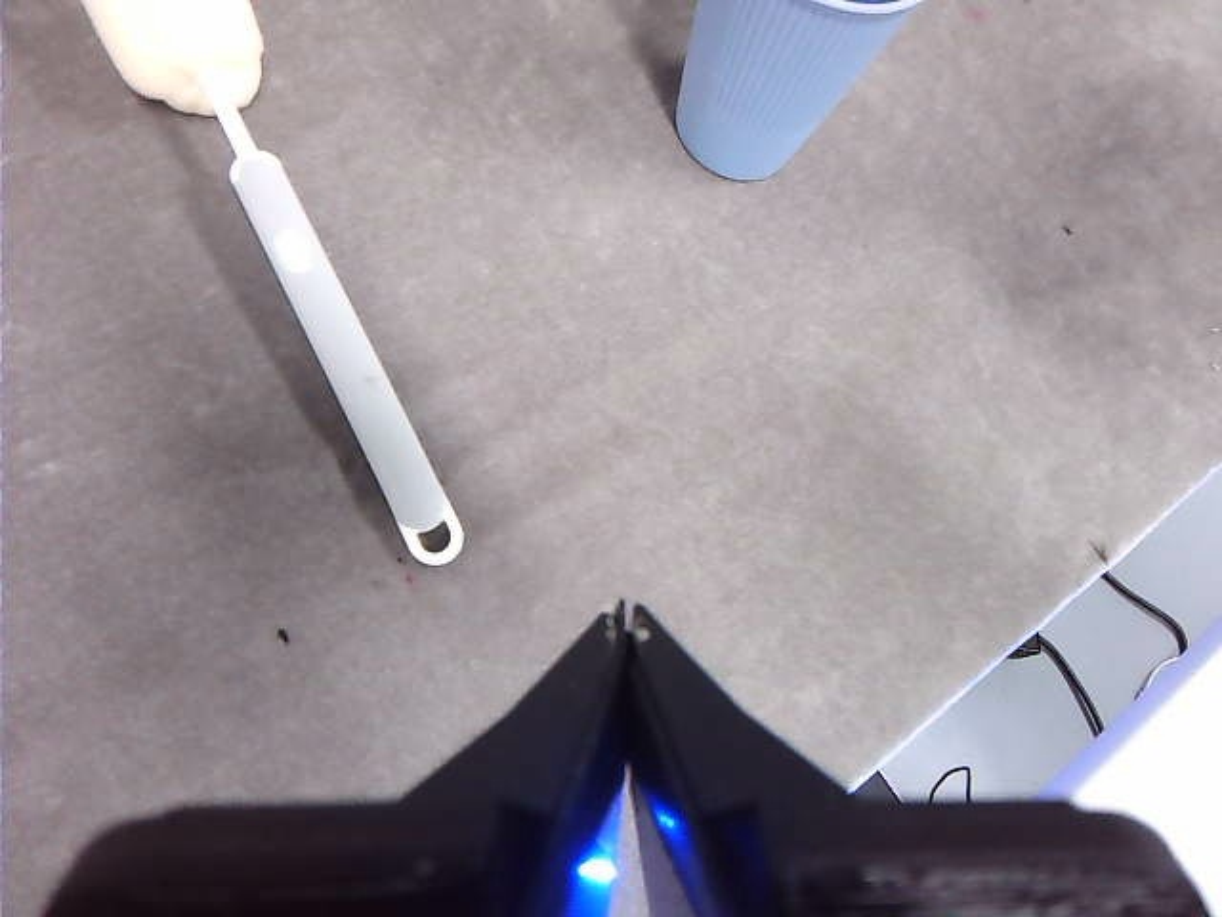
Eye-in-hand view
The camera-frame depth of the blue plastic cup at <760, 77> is 33 cm.
